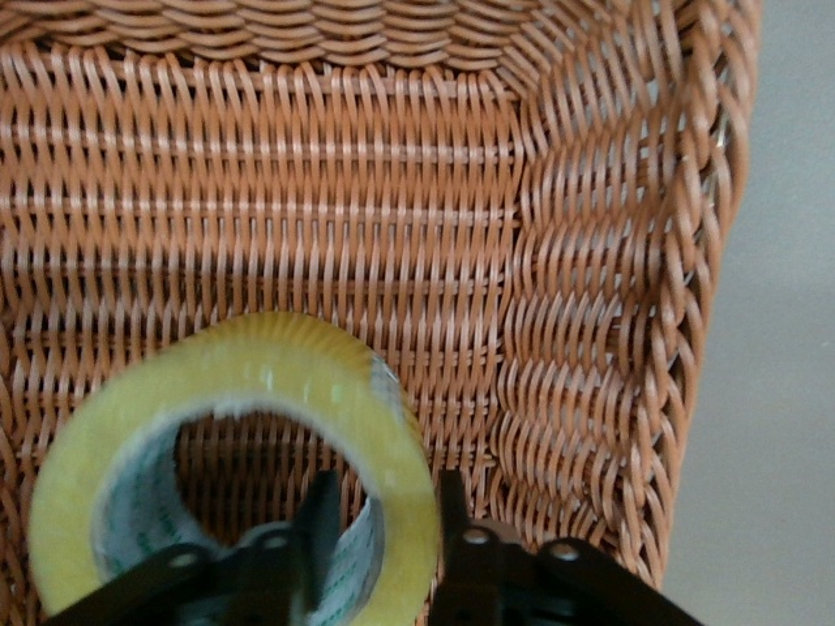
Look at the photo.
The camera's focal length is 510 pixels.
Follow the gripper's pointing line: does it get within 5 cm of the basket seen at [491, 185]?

No.

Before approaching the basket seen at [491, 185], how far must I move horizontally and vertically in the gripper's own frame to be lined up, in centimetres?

3.5 cm to the right, 10.2 cm up.

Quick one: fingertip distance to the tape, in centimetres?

Approx. 7.9 cm.

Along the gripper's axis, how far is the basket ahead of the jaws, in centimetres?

Approx. 1.9 cm.

